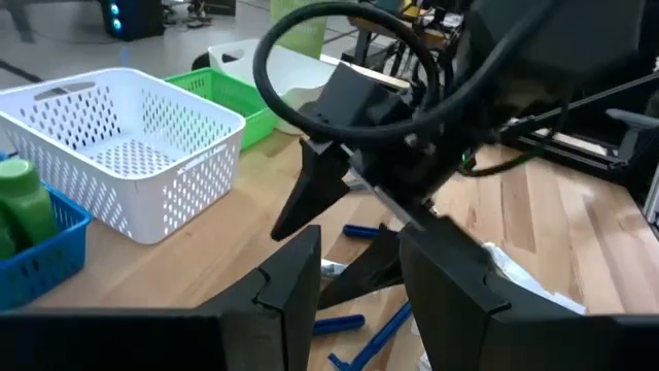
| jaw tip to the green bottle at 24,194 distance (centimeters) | 23.8 |
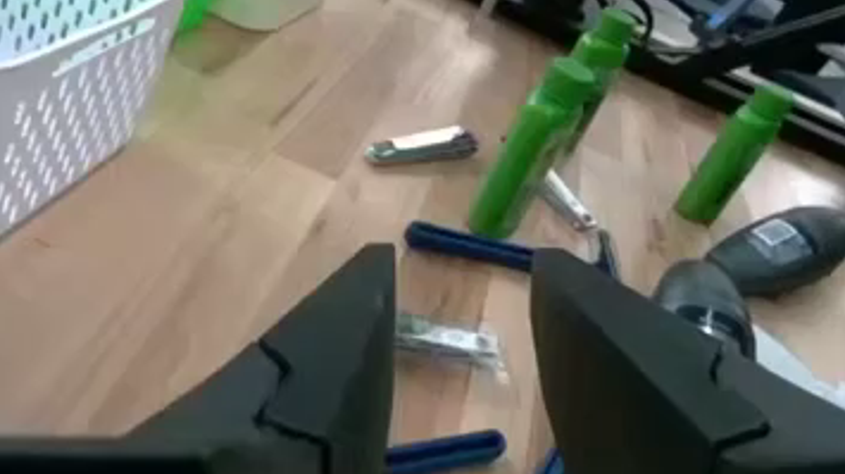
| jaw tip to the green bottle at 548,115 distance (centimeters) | 26.6 |
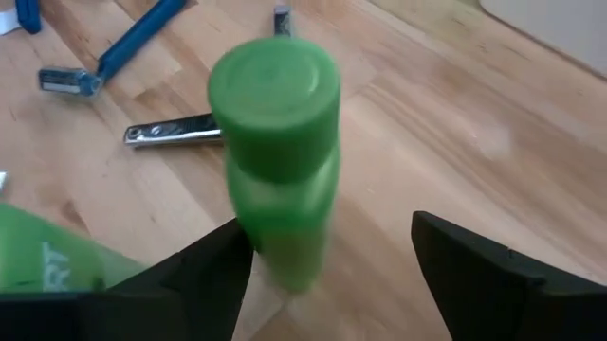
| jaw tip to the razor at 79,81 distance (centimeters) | 16.0 |
